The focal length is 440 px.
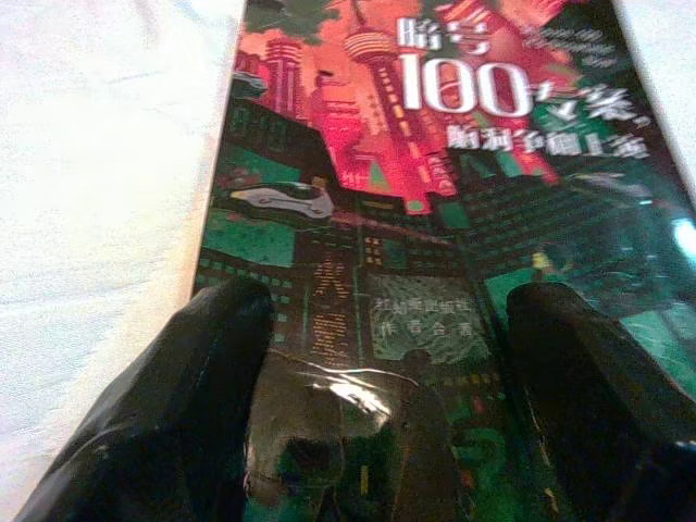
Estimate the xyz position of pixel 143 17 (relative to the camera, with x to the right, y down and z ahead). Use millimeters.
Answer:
(-77, -91, 161)

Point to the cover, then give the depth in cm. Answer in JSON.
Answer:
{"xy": [435, 195], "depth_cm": 12.2}

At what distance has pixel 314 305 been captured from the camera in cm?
10.5

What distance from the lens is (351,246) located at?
11.2 cm

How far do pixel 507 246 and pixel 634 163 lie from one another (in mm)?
53

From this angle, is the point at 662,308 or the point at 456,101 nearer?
the point at 662,308

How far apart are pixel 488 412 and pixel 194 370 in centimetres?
6.2

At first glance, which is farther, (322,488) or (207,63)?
(207,63)

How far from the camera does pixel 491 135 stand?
0.132 meters

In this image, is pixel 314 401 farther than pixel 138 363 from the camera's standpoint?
Yes

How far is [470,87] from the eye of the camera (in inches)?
5.48

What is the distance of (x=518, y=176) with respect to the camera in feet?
0.411

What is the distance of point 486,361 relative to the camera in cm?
10.1

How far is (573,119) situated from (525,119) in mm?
16

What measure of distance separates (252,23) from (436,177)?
0.086 metres

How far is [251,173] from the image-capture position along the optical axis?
0.122 metres

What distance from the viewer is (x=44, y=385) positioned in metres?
0.097

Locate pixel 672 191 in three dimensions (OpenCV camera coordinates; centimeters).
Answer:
(9.2, -2.1, 12.6)
